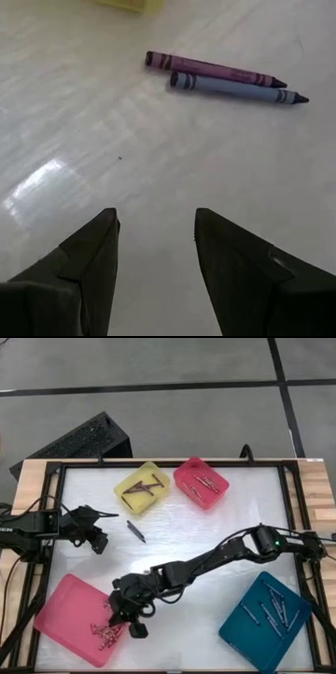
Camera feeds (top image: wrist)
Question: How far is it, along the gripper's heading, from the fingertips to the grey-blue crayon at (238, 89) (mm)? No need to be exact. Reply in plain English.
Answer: Close to 91 mm.

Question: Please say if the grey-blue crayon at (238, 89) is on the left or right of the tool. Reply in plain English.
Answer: Hmm, right.

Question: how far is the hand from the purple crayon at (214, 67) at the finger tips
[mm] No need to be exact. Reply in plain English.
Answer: About 114 mm.

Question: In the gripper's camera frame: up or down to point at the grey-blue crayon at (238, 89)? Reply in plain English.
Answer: Camera frame says up.

